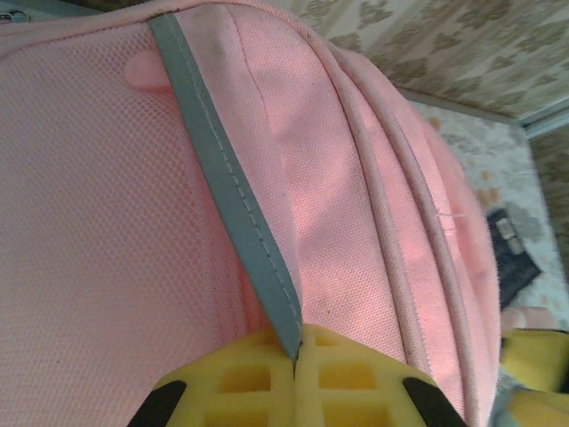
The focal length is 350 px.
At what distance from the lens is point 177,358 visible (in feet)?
0.33

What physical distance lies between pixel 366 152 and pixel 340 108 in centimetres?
2.0

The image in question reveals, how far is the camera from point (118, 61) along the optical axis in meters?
0.10

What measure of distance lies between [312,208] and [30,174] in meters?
0.09

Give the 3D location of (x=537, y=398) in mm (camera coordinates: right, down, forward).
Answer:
(143, 106, 196)

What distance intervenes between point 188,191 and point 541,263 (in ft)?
2.50

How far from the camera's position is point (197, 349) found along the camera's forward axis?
3.96 inches

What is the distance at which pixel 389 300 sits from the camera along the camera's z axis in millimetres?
122

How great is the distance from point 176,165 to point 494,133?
75.6 cm

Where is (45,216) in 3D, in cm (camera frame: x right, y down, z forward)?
(-7.0, 0.1, 9.9)

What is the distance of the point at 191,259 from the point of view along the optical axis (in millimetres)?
101

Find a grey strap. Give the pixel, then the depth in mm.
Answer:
(233,200), 82 mm

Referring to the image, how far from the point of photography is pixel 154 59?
10.4 cm

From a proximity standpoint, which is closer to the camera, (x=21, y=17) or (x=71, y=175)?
(x=71, y=175)

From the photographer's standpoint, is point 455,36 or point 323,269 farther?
point 455,36

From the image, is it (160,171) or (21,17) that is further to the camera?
(21,17)

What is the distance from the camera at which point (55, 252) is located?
9.9cm

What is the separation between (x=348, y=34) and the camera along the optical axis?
0.47 meters
